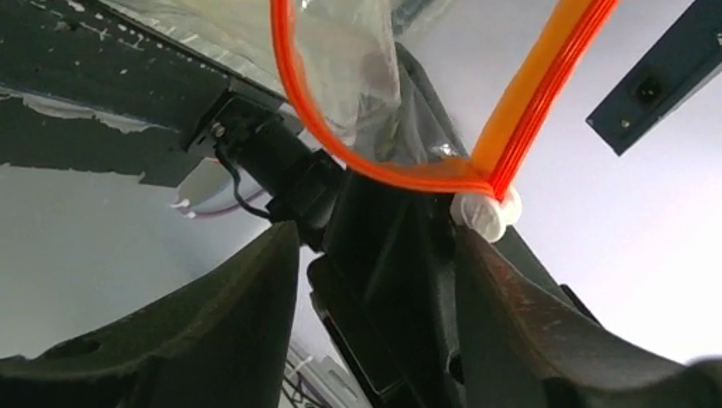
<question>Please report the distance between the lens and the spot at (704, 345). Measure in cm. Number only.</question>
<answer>78.7</answer>
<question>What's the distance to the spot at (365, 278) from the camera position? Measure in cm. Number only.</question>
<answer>19.1</answer>
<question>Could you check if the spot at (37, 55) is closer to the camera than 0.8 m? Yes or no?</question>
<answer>Yes</answer>
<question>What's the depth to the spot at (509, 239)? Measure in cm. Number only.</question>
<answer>15.8</answer>
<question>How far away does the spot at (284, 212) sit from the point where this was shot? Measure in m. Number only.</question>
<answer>0.590</answer>
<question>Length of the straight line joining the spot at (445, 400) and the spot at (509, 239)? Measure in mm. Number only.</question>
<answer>51</answer>
